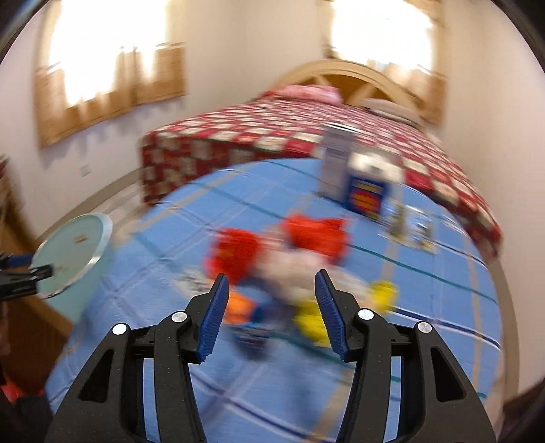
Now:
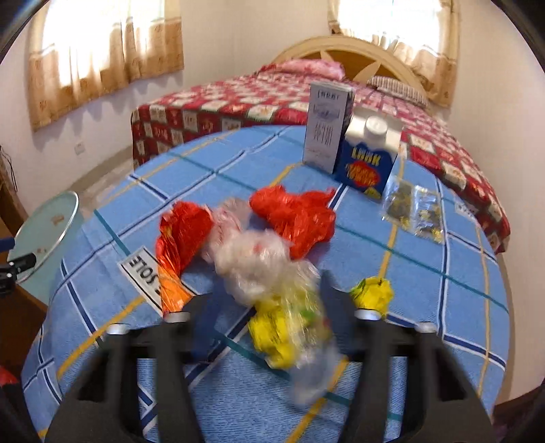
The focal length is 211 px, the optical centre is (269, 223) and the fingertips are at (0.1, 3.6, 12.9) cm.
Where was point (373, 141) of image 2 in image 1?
[372, 173]
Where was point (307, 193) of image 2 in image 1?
[325, 219]
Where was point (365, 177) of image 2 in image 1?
[366, 202]
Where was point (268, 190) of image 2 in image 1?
[292, 217]
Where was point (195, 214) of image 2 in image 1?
[242, 237]
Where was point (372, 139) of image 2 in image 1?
[370, 172]
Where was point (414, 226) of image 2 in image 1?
[410, 240]
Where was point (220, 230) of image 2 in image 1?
[264, 250]
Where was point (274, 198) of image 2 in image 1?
[298, 223]
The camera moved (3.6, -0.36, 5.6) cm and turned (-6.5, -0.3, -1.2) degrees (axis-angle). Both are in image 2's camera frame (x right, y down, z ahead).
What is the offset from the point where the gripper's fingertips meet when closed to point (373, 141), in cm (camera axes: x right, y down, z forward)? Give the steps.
Match in image 1: (372, 173)
Lens distortion: too large to triangulate
Estimated depth ≈ 22.5 cm
Right of the camera ≈ 13.0 cm
Down from the camera ≈ -10.2 cm
Offset = (right, down, depth) - fingertips = (13.0, -10.2, 22.5) - (0.1, 3.6, 12.9) = (12.9, -13.8, 9.6) cm
Between the fingers? no
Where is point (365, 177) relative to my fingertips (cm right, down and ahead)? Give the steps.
Match in image 1: (366, 202)
Lens distortion: small
Without the rotation = (366, 202) rotated by (6.5, 0.3, 1.2) degrees = (370, 179)
Disparity in x = 370 - 365 = 5 px, too small to triangulate
Estimated depth ≈ 26.0 cm
Right of the camera ≈ 13.0 cm
Down from the camera ≈ -6.3 cm
Offset = (right, down, depth) - fingertips = (13.0, -6.3, 26.0) - (0.1, 3.6, 12.9) = (12.9, -9.9, 13.1) cm
Between the fingers? no
